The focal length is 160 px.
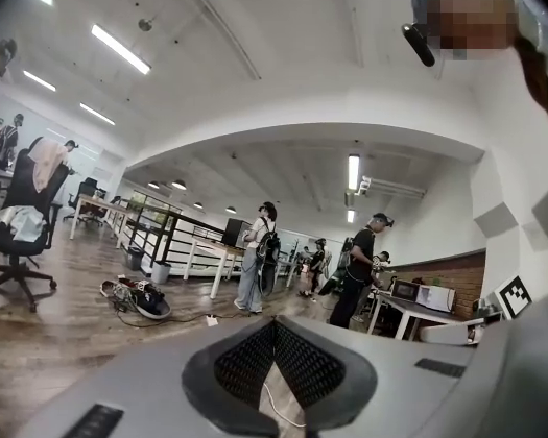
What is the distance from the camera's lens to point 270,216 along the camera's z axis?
2344mm

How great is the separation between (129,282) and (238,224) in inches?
70.44

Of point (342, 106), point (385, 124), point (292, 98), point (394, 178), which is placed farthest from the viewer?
point (394, 178)

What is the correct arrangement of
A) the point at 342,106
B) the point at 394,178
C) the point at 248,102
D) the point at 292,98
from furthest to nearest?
the point at 394,178 > the point at 248,102 > the point at 292,98 > the point at 342,106

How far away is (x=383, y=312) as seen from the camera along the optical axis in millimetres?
2692

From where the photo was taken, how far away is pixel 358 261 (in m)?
1.739

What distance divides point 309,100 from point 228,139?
1.194m

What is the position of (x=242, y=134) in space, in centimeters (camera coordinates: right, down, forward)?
(-40.1, -110.9, 191.7)

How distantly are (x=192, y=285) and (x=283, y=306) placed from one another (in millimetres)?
1669

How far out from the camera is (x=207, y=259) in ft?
10.050

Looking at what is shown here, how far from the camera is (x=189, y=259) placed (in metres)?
2.427

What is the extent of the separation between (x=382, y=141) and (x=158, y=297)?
271.9 centimetres

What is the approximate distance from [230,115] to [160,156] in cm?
233.5

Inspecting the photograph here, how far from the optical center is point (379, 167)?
3.050 m

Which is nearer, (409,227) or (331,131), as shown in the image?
(331,131)

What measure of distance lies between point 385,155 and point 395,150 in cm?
27.2

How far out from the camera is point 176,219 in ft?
7.676

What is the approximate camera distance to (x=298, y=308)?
9.095 feet

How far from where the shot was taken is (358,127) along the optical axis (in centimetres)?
128.2

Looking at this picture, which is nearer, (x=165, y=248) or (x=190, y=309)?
(x=190, y=309)

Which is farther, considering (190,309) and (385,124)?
(190,309)

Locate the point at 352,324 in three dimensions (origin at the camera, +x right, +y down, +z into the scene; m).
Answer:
(1.496, 1.979, 2.408)

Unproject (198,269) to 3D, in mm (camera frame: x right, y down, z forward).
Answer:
(-1503, 991, 2855)
